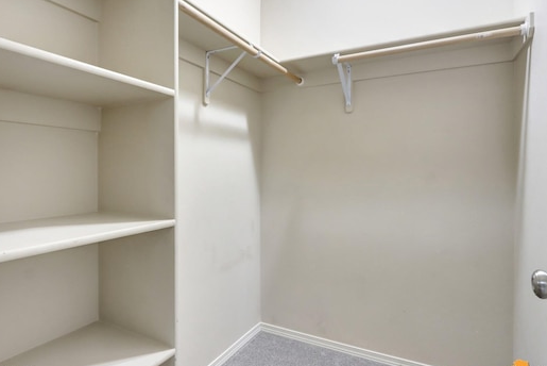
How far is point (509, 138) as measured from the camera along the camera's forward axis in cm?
171

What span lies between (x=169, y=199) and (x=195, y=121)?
0.76m

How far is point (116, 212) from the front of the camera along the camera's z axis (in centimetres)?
114

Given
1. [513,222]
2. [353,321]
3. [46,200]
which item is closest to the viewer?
[46,200]

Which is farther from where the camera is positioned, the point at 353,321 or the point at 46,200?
the point at 353,321

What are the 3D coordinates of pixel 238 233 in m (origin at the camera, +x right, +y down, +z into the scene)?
(-0.24, 0.33, 2.10)

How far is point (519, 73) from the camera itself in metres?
1.57

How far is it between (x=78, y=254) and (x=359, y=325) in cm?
171

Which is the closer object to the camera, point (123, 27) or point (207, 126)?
point (123, 27)

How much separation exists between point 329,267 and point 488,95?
137 cm

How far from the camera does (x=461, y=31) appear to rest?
147 cm

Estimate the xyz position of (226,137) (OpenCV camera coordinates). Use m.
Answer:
(-0.30, -0.29, 1.94)

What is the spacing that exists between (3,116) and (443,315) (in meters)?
2.26

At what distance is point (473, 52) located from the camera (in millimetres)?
1728

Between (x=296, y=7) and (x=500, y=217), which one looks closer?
(x=500, y=217)

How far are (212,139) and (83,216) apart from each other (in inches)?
35.0

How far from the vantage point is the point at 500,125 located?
1.72m

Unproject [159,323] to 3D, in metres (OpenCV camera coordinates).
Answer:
(-0.38, 0.47, 1.05)

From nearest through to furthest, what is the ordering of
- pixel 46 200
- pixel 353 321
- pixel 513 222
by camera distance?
1. pixel 46 200
2. pixel 513 222
3. pixel 353 321

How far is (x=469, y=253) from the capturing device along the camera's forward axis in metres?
1.82

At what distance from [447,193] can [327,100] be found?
0.91m

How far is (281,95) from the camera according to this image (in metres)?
2.22

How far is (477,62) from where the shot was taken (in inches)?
68.0
